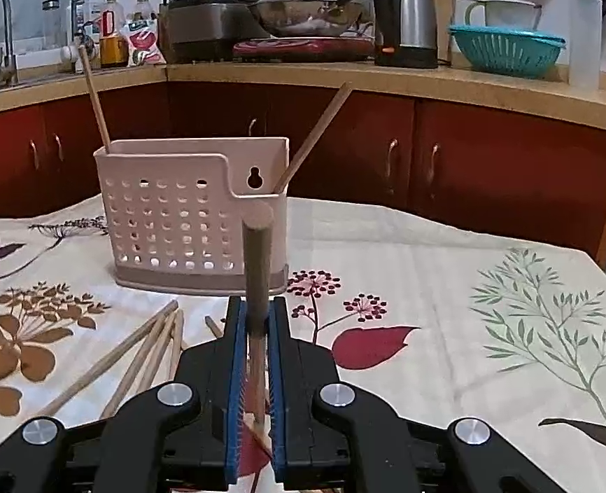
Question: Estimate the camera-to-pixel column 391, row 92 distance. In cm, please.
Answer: It's roughly 72.0 centimetres from the lens.

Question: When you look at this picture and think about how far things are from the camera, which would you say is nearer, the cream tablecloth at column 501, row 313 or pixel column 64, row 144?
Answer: The cream tablecloth at column 501, row 313, by the look of it.

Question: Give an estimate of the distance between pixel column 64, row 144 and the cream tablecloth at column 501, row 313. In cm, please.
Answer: Estimated: 96.3 centimetres.

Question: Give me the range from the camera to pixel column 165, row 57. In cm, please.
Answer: Estimated at 127.5 centimetres.

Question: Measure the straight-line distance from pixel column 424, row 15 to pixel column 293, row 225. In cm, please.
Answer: I'd say 57.6 centimetres.

